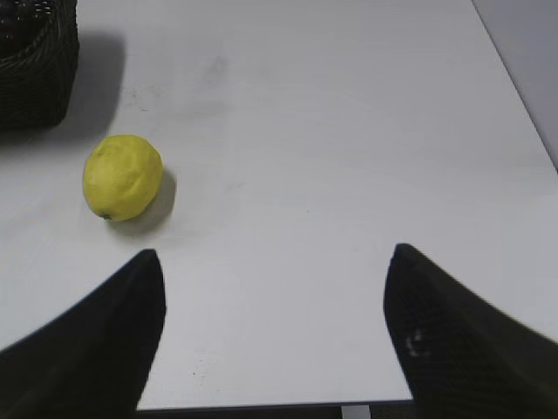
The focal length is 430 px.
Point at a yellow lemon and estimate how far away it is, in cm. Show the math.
Location: (121, 176)
Opposite edges: (123, 134), (123, 220)
Size in pixels = 220 - 134 = 86 px
Actual size ~ 7.8 cm
Distance from the camera = focal length * actual size / size in pixels = 430 * 7.8 / 86 = 39.0 cm
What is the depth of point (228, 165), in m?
0.443
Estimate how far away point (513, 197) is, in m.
0.390
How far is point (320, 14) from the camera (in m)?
0.582
